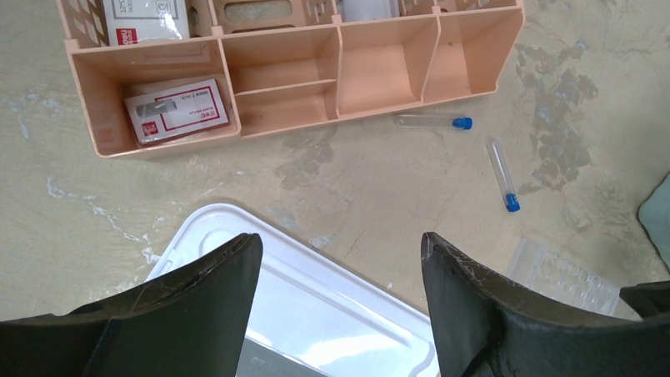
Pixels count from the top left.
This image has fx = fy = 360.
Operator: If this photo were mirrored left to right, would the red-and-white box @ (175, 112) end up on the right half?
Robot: yes
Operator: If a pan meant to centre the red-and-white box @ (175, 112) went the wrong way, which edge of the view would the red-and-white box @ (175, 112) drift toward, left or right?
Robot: left
